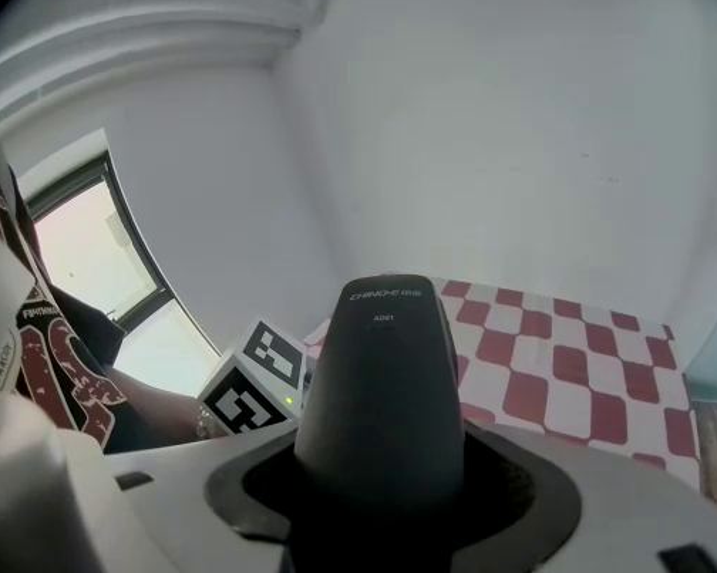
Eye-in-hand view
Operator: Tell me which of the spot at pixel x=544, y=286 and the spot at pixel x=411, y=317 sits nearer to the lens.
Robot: The spot at pixel x=411, y=317
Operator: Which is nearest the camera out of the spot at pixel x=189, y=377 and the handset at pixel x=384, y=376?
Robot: The handset at pixel x=384, y=376
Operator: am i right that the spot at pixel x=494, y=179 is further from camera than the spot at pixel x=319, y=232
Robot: No
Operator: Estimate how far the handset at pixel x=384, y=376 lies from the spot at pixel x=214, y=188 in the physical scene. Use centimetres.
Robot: 133.5 centimetres
